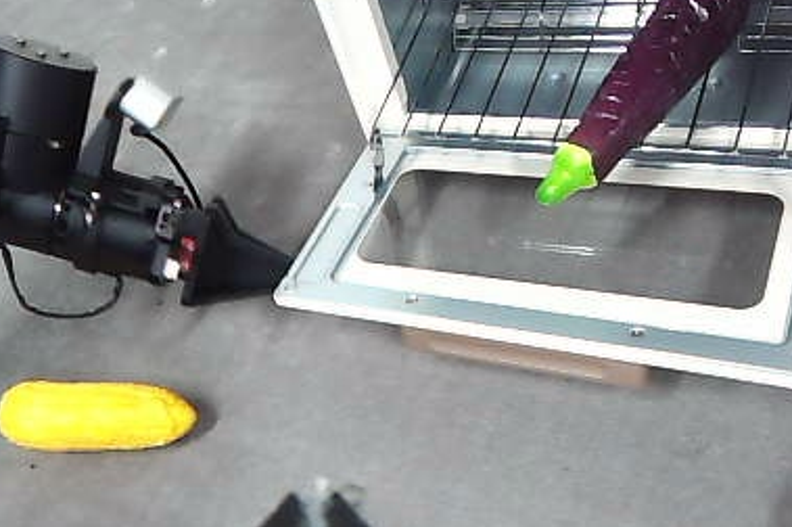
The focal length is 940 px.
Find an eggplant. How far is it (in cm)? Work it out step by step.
Pixel: (663, 55)
Opposite edges: (613, 65), (673, 106)
Size in the image = sqrt((673 - 613)^2 + (106 - 65)^2) = 73 px
Actual size: about 3.7 cm
Depth = focal length * actual size / size in the image = 940 * 3.7 / 73 = 47.6 cm
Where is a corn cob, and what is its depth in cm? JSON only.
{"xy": [97, 413], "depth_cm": 56.5}
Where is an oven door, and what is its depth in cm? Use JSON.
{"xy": [579, 308], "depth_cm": 50.6}
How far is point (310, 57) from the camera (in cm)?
75.7
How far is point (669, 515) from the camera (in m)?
0.466
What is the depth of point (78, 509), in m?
0.579
